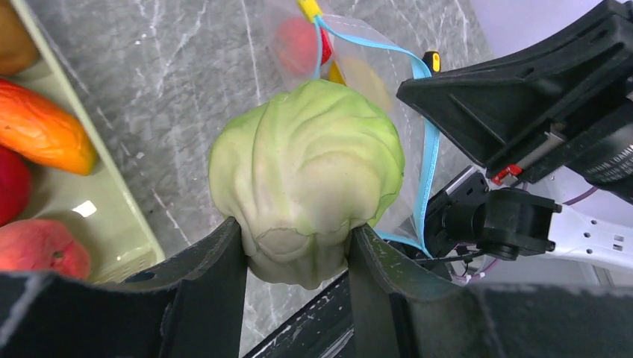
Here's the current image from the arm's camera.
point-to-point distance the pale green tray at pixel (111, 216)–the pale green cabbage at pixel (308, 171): 30 centimeters
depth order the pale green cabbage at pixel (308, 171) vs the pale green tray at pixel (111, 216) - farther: The pale green tray
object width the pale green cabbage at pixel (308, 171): 7 centimeters
